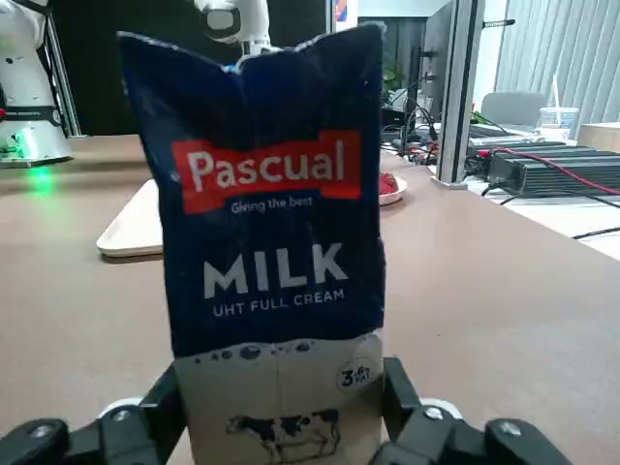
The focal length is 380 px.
If I'm looking through this camera, how far away is the upright blue milk carton located at (277, 242)?
=> 107 mm
If I'm looking through this camera, how far away is the point at (483, 250)?
=> 445 mm
If I'm looking through this camera, how far away is the point at (333, 390)?
=> 125 mm
If I'm looking through this camera, how far away is the point at (493, 410)?
=> 226 mm
If I'm looking through this camera, how far away is the point at (280, 418)?
=> 125 mm
If I'm looking through this camera, how far away is the point at (171, 205)?
=> 99 mm
Identify the one closer to the camera: the point at (203, 105) or the point at (38, 117).
=> the point at (203, 105)
Based on this photo, what's the distance between the point at (203, 105) and the upright blue milk carton located at (277, 242)?
=> 41 mm
